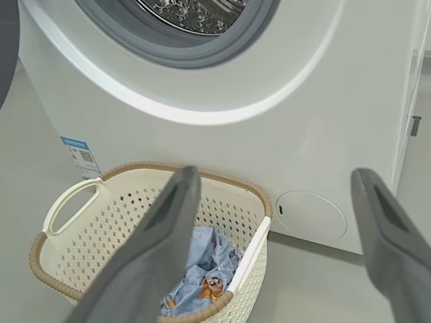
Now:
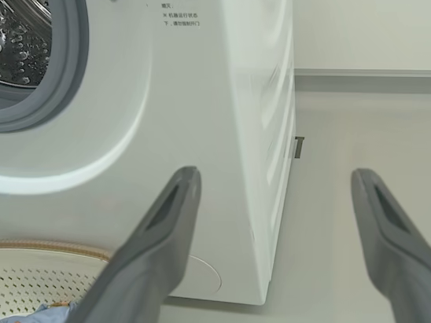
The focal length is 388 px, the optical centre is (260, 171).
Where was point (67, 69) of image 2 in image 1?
[257, 14]
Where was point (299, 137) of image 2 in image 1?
[416, 117]
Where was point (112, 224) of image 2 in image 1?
[261, 160]
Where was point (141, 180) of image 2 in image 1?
[299, 121]
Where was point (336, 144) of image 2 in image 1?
out of view
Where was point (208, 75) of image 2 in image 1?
[392, 25]
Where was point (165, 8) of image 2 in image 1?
out of view
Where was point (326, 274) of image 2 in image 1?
out of view
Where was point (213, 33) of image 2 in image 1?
out of view
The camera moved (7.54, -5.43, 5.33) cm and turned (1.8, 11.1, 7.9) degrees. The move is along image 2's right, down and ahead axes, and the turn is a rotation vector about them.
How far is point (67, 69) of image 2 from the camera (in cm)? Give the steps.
Same point in image 1: (257, 14)
Lens distortion: small
Corrected for the turn = (257, 14) rotated by (-1.8, -11.1, -7.9) degrees = (160, 31)
Shift in x = 160 - 67 = 93 px
Pixels from centre = 160 - 260 = -100 px
Depth = (focal length · move right - pixels from centre · move ahead) / shift = (388 · 7.54 - (-100) · 5.33) / 93 = (2925.52 - (-533)) / 93 = 3458.52 / 93 = 37.2 cm
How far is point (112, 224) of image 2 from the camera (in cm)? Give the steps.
Same point in image 1: (261, 160)
Lens distortion: small
Corrected for the turn = (261, 160) rotated by (-1.8, -11.1, -7.9) degrees = (184, 177)
Shift in x = 184 - 112 = 72 px
Pixels from centre = 184 - 260 = -76 px
Depth = (focal length · move right - pixels from centre · move ahead) / shift = (388 · 7.54 - (-76) · 5.33) / 72 = (2925.52 - (-405.08)) / 72 = 3330.6 / 72 = 46.3 cm
